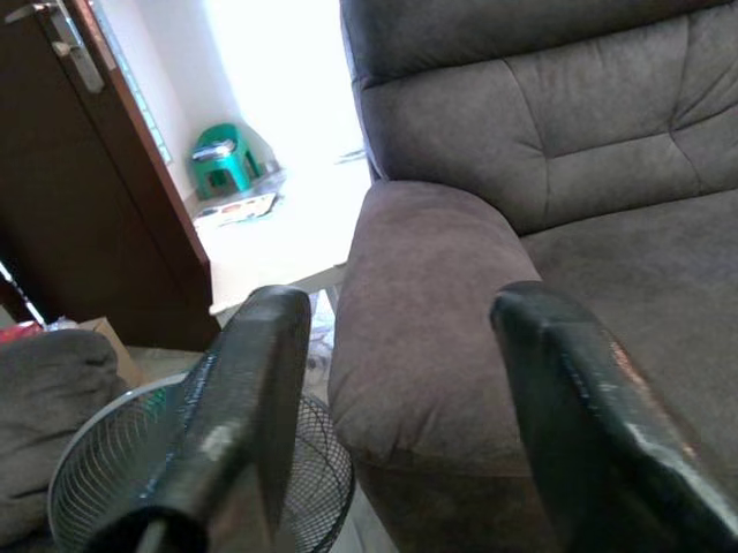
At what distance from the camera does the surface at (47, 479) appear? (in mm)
521 mm.

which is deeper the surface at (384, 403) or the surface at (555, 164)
The surface at (555, 164).

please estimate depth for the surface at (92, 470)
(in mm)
499 mm.

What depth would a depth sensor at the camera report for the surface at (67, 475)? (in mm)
492 mm.

